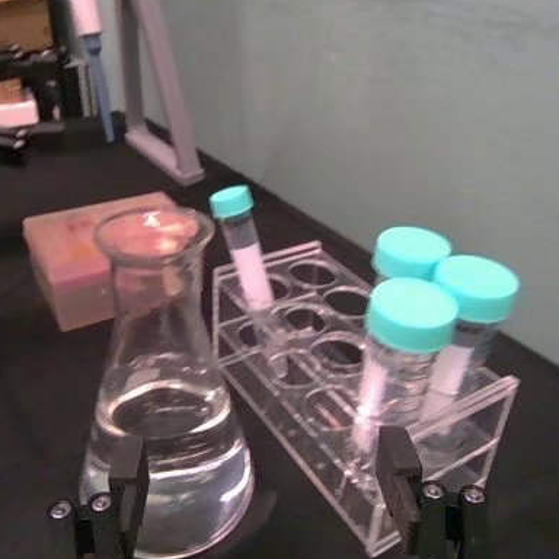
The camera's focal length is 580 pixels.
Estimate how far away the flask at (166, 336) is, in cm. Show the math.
Real size ≈ 15.5 cm
Edges: (166, 208), (166, 558)
Apparent size = 558 - 208 = 350 px
Depth = focal length * real size / apparent size = 580 * 15.5 / 350 = 25.7 cm
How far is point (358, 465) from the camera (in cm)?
26.5
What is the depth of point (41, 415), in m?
0.331
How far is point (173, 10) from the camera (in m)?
1.213
